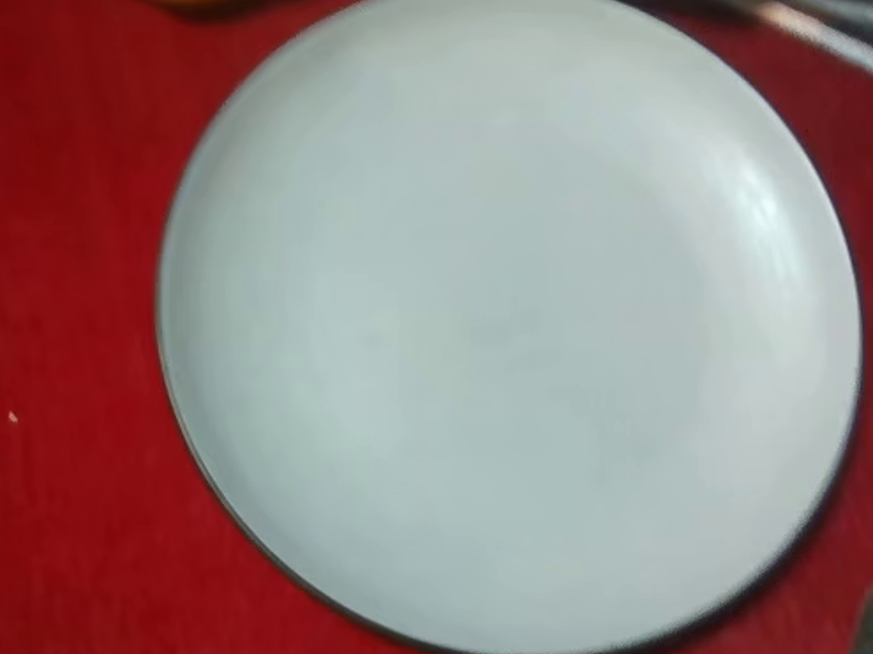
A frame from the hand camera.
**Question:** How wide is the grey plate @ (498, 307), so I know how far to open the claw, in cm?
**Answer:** roughly 22.3 cm

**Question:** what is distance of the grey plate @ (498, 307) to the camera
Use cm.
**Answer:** It's about 35.1 cm away.

